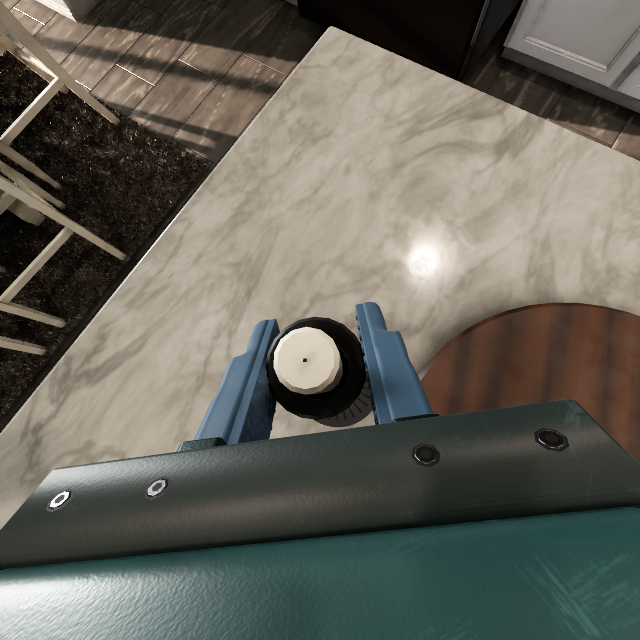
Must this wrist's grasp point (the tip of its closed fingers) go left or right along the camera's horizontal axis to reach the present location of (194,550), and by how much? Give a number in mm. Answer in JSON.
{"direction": "left", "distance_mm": 20}

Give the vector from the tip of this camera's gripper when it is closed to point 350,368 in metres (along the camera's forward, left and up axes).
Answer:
(-0.031, -0.012, -0.014)

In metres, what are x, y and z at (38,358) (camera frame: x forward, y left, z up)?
(1.422, 1.252, -0.171)

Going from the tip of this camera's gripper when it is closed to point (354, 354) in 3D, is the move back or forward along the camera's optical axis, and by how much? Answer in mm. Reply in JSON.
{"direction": "back", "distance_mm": 33}

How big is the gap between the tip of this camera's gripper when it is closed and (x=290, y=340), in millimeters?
60

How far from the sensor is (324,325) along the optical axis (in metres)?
0.122

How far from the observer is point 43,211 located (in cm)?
114.0

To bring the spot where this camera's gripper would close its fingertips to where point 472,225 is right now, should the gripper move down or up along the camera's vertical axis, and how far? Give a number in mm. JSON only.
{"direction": "up", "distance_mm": 131}

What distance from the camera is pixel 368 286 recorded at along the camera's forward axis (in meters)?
0.423

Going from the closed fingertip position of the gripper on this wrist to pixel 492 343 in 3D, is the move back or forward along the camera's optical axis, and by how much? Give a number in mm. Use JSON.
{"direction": "forward", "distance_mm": 210}

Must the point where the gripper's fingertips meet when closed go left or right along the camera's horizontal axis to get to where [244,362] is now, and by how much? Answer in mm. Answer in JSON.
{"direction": "left", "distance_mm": 28}

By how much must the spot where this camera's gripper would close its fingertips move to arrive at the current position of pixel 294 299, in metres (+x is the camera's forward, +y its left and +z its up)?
(0.276, 0.034, 0.032)

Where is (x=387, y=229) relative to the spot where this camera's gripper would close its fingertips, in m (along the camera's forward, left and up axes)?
(0.285, -0.093, 0.128)

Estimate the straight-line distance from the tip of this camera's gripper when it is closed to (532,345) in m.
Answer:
0.315

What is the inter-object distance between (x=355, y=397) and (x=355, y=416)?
0.216m

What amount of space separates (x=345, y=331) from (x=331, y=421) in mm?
222

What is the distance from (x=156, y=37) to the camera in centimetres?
179.0

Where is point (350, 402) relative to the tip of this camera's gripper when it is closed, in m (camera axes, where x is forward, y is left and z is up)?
(-0.038, -0.011, -0.025)

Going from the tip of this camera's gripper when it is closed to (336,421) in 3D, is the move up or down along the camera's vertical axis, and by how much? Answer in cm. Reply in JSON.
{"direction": "down", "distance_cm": 9.7}
